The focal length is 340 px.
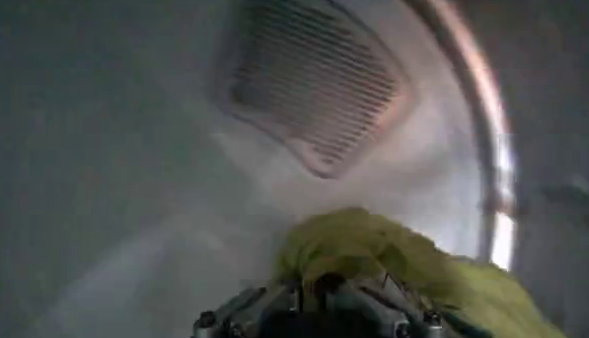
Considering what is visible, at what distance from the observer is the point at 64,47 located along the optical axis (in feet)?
0.584

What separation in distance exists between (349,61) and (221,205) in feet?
0.383

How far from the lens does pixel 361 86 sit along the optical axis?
0.672 feet

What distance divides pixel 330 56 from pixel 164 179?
12.4 centimetres

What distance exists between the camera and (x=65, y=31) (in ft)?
0.582

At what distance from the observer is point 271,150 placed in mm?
204

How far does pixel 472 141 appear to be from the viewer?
21.4 centimetres

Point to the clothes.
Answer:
(389, 256)

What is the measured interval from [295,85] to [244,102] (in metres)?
0.032

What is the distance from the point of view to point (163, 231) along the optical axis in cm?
20.0

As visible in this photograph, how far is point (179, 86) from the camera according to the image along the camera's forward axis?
0.196 meters

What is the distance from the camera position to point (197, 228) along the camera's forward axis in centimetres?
20.2

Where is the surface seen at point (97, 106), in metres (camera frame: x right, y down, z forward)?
(-0.110, -0.035, 0.186)

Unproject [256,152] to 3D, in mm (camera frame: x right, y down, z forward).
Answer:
(-23, -10, 204)

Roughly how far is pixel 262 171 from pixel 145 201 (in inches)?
2.82
